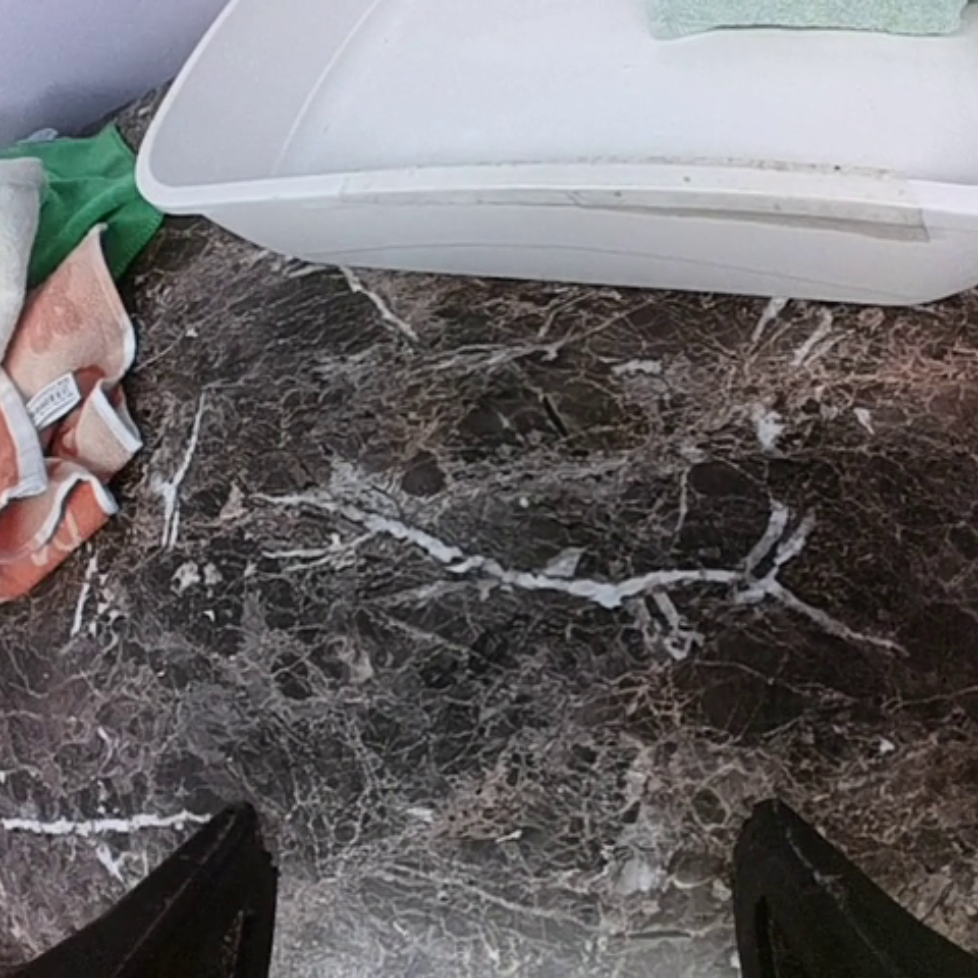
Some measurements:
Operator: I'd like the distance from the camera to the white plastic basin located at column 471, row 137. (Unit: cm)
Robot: 27.8 centimeters.
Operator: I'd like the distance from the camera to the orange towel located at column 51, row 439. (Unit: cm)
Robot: 29.0 centimeters.
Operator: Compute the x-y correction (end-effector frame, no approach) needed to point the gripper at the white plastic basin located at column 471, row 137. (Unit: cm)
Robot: 1.4 centimeters to the left / 10.6 centimeters up.
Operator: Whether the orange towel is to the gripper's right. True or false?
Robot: False.
